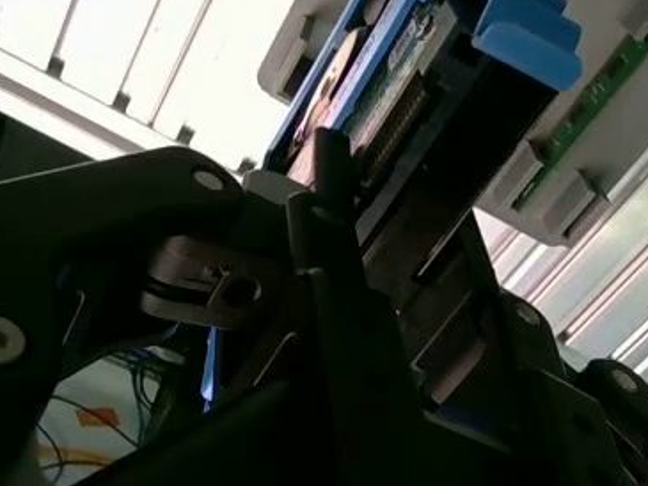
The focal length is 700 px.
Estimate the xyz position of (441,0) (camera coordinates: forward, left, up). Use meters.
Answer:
(0.143, -0.024, 0.049)

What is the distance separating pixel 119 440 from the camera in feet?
4.859

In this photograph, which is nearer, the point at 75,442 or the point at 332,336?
the point at 332,336

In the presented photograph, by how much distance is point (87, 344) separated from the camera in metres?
0.099

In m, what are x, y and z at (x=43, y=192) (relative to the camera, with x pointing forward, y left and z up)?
(0.094, 0.037, 0.007)

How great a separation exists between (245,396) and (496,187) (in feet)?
1.082

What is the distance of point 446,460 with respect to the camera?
0.084m

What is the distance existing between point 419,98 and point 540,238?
0.973 feet

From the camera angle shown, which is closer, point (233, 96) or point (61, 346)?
point (61, 346)

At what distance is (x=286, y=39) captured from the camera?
367 mm

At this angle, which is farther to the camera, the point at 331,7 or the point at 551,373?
the point at 331,7

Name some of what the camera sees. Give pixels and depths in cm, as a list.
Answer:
- disk [430, 48]: 13.8 cm

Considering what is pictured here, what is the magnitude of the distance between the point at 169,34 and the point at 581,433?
0.339m

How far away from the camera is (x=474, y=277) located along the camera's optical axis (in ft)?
0.438

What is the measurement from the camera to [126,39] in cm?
38.1

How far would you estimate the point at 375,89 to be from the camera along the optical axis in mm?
162

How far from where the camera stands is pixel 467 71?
0.131 m

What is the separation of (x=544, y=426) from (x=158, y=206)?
6.1 centimetres
